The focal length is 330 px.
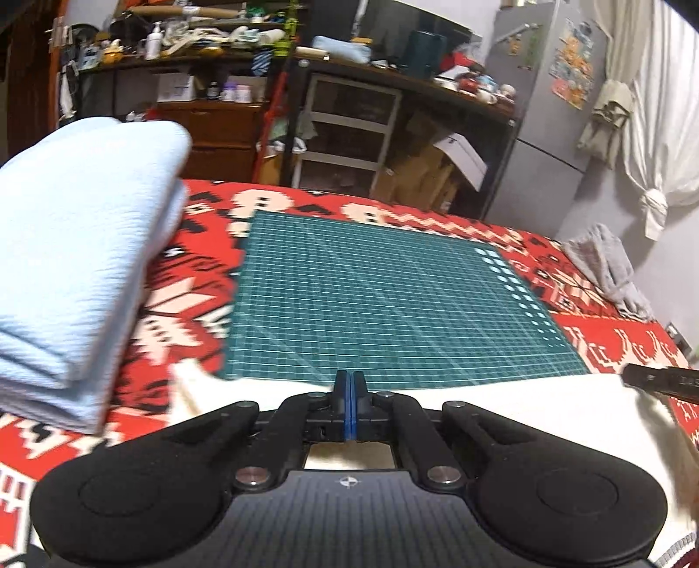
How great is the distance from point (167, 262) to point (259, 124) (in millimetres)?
1234

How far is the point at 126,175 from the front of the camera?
17.7cm

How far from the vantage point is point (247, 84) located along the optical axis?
3.697 ft

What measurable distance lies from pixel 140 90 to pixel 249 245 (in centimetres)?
186.8

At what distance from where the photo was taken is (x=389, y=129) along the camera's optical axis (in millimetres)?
1466

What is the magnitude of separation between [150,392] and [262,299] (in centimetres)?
10.2

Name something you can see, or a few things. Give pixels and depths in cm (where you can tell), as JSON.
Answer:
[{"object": "green cutting mat", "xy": [371, 297], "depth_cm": 25.0}, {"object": "white garment", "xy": [503, 406]}]

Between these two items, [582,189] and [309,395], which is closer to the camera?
[309,395]

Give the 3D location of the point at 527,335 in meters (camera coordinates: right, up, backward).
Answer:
(0.156, -0.027, -0.256)

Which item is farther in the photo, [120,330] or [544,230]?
[544,230]

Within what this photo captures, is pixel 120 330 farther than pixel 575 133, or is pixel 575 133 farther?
pixel 575 133

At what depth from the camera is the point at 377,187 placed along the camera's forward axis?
1.599 meters

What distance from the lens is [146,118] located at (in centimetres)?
117.2

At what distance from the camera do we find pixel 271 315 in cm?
21.0

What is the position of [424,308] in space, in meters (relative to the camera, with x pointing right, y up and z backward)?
(0.059, -0.003, -0.254)

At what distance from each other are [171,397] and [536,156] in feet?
5.321

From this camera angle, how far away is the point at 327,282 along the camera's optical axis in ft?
0.829

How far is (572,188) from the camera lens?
133.1 centimetres
